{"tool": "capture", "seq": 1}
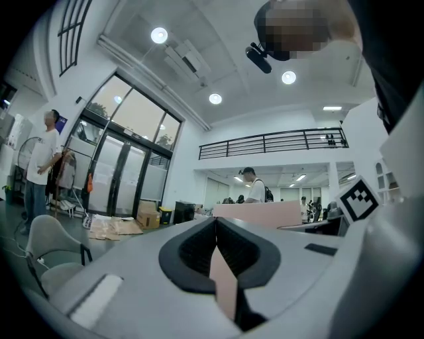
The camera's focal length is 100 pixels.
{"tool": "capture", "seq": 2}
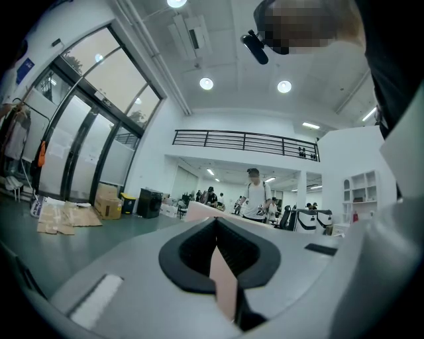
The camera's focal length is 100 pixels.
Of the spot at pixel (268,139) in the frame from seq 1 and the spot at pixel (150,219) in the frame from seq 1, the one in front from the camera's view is the spot at pixel (150,219) in the frame from seq 1.
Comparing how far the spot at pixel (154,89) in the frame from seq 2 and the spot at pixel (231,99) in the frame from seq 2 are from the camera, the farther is the spot at pixel (231,99) in the frame from seq 2.
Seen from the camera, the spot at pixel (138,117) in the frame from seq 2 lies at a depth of two hundred sixty-one centimetres.
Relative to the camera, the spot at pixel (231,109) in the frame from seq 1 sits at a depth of four hundred thirty-five centimetres.
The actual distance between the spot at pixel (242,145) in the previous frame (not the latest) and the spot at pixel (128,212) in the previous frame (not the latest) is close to four hundred forty-five centimetres.
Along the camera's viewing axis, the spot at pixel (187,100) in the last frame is four hundred thirty centimetres out.
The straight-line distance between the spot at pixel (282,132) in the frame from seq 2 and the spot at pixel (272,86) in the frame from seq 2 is two hundred three centimetres.
